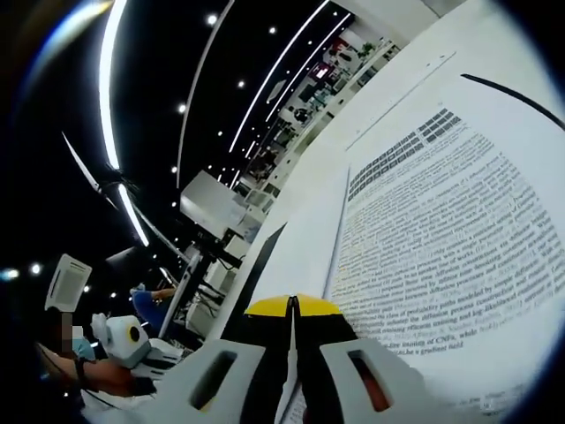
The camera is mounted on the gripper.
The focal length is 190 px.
### Of the two, the spot at (174, 110) and the spot at (436, 147), which is closest to the camera? Reply in plain English.
It's the spot at (436, 147).

### How much further away from here is the spot at (199, 195) than the printed text at pixel (424, 222)? Reply in plain English.
Around 166.7 inches, I think.

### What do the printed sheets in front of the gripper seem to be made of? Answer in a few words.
White paper

### What's the range from the camera to the spot at (272, 216)? Reply in plain English.
It's roughly 25.9 inches from the lens.

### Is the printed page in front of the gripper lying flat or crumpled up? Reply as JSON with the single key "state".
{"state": "lying flat"}

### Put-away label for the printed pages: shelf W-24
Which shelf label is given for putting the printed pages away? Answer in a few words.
Shelf W-24

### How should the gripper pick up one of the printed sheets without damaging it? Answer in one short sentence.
Pinch it lightly near an edge and lift slowly so it doesn't crease or tear.

